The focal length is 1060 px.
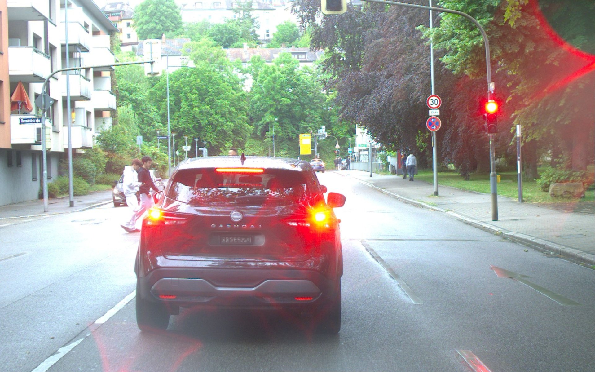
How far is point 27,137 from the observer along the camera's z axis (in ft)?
142

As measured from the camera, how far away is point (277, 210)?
8.82 m

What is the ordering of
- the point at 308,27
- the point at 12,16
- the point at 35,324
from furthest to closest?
the point at 308,27 > the point at 12,16 > the point at 35,324

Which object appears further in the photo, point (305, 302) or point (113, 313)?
point (113, 313)

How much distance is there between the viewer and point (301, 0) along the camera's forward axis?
68.2 meters

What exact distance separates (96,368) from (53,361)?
1.32ft

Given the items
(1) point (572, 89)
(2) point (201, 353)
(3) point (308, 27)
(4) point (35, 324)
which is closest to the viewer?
(2) point (201, 353)

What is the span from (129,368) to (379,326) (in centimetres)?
291

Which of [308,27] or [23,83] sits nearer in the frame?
[23,83]

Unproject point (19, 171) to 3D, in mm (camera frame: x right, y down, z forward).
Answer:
(-11684, -439, 45022)

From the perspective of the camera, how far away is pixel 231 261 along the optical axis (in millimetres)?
8817

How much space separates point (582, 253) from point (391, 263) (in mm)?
3506

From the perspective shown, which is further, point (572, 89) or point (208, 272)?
point (572, 89)

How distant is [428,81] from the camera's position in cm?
4888

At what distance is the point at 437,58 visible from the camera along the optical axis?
4743 cm

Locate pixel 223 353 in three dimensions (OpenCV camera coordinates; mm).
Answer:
(-591, 1397, 8704)

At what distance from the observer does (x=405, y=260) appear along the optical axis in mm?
17349

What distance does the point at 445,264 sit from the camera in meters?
16.7

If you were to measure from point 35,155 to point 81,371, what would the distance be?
41692 mm

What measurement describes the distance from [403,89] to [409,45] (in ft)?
8.11

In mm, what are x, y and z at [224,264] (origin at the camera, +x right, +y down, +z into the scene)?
(-585, 681, 8799)

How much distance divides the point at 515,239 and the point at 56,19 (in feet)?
100

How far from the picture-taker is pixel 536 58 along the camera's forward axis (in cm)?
4019
